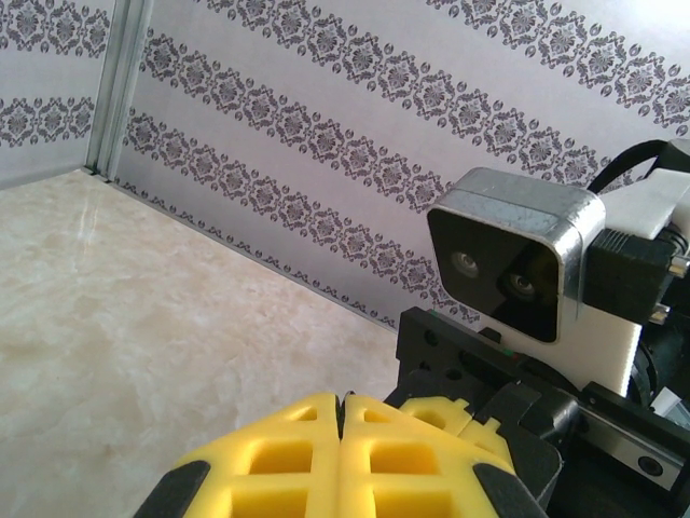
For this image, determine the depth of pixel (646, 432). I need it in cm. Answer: 12.3 centimetres.
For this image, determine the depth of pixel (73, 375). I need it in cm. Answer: 38.2 centimetres.
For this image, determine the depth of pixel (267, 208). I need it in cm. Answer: 74.7 centimetres.
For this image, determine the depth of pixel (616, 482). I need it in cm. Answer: 13.0 centimetres.
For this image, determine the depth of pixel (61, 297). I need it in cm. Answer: 45.1 centimetres.
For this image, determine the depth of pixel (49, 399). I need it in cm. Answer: 35.4 centimetres.
